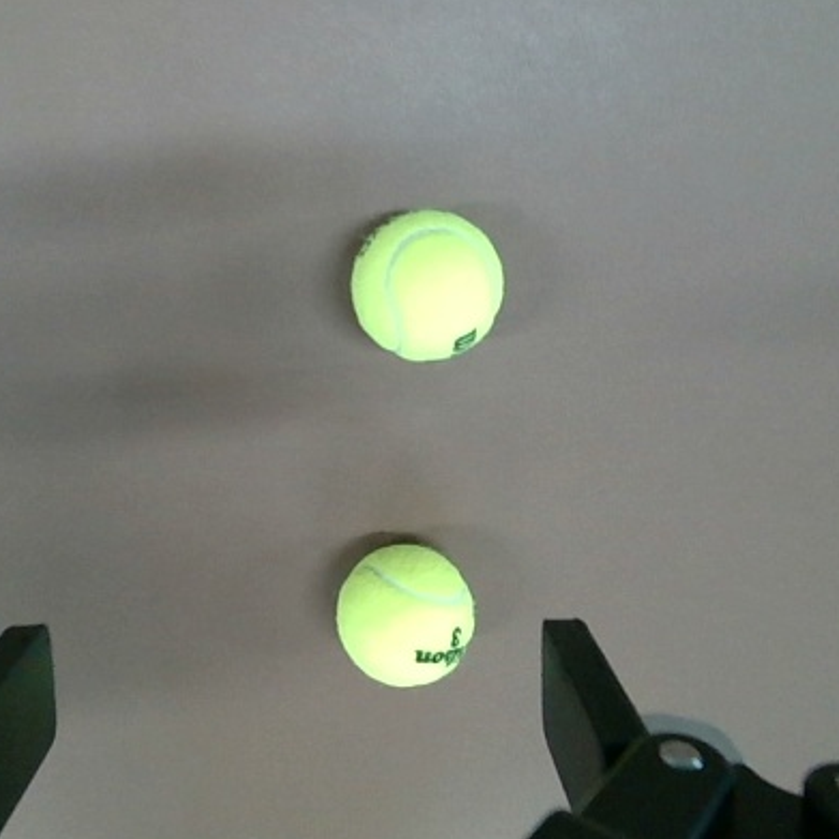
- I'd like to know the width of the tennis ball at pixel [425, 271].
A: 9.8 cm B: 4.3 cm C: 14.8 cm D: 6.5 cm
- D
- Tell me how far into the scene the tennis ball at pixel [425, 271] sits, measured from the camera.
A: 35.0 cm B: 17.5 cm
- A
